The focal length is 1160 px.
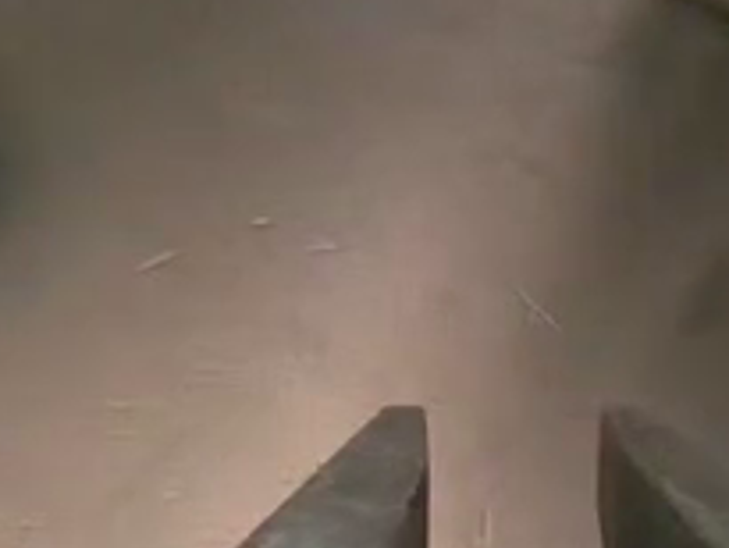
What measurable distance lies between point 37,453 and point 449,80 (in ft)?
0.631

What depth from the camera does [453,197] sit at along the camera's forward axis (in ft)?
1.130

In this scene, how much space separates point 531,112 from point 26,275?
17.2 cm

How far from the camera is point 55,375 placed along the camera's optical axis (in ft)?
0.917

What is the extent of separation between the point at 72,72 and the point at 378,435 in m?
0.292

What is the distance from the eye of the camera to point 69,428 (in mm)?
269

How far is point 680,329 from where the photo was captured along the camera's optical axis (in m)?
0.318

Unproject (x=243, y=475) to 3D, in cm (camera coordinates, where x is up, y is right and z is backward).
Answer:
(-4.6, -2.8, -26.7)

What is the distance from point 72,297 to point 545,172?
0.490 feet

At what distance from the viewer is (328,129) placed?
1.181ft

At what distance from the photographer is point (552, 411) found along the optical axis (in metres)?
0.292

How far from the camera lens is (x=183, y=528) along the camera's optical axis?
0.837ft

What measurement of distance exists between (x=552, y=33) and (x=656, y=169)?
0.076 m

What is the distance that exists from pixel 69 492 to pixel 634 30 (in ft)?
0.897

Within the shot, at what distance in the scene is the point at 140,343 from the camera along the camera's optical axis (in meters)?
0.290

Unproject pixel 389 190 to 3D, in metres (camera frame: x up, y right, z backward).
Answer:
(0.025, 0.008, -0.343)

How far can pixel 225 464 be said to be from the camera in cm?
26.8

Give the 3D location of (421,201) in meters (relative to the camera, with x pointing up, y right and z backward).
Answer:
(0.022, 0.017, -0.341)
